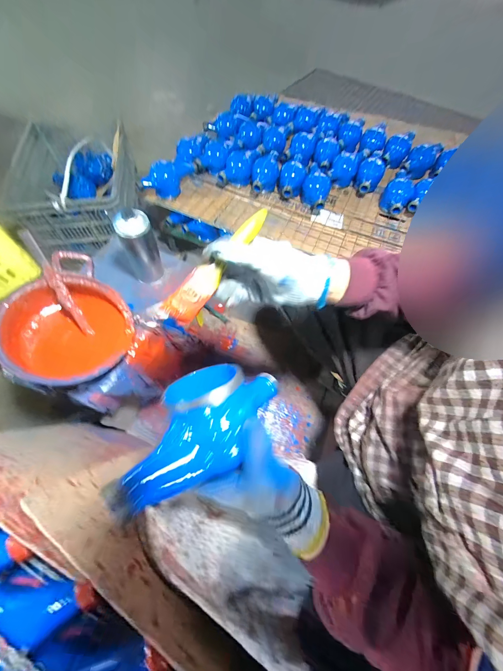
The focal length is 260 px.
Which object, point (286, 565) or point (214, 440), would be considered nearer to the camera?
point (214, 440)

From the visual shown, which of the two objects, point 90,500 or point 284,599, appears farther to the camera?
point 90,500

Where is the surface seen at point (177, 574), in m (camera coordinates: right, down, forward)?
(-0.076, 0.243, 0.273)

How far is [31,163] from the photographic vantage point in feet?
2.885

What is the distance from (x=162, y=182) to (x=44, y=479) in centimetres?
76.6

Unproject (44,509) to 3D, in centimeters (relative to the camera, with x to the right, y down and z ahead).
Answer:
(-22.0, 18.4, 28.0)

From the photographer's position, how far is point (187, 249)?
3.255 ft

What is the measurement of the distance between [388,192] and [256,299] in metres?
0.794

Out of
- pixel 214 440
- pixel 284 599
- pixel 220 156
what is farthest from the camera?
pixel 220 156

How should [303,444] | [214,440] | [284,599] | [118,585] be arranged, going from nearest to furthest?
[214,440] < [118,585] < [284,599] < [303,444]

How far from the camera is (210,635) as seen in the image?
0.901 ft

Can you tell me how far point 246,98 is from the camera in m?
0.969

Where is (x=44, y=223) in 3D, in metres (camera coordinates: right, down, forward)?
(-0.629, -0.342, 0.769)

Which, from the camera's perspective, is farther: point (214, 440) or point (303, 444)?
point (303, 444)

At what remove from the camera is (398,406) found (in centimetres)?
37.5

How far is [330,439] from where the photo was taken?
0.737 meters

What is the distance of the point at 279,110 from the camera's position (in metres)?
0.968

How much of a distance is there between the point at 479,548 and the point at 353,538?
104 mm

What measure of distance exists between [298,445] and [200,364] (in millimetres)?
357

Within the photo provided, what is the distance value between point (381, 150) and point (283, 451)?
1093 millimetres

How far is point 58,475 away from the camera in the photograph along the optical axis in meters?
0.375

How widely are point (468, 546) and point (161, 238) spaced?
1089mm

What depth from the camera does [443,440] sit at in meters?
0.267
